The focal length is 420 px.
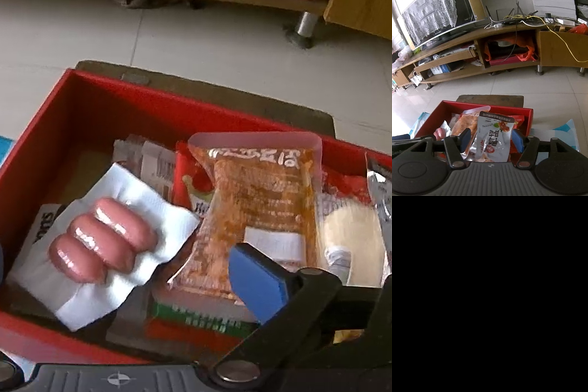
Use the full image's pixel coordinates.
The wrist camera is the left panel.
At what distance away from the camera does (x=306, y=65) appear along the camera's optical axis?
844 millimetres

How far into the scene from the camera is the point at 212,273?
210mm

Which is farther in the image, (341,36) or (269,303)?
(341,36)

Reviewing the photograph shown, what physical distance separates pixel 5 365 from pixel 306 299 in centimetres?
6.6

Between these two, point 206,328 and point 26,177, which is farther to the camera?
point 26,177

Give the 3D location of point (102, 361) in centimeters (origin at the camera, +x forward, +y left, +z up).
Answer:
(16.8, 3.8, -7.3)

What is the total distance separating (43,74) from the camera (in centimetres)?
69.4

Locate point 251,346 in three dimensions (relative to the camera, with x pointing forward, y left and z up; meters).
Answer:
(0.072, -0.011, -0.027)

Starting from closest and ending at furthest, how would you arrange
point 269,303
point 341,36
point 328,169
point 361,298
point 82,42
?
1. point 361,298
2. point 269,303
3. point 328,169
4. point 82,42
5. point 341,36

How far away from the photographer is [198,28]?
0.838 metres

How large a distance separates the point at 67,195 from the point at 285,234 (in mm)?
157

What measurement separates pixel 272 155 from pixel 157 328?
0.127m

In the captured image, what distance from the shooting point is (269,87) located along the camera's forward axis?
78.5 cm

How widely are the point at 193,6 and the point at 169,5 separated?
5.4 cm

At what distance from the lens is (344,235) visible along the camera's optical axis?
22.1 cm

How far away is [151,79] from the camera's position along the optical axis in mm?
400

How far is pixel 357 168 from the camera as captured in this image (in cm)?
29.9

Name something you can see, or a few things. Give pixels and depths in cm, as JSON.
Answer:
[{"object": "orange pouch", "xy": [257, 199], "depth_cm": 23.8}, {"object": "red box", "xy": [74, 105], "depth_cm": 28.9}]
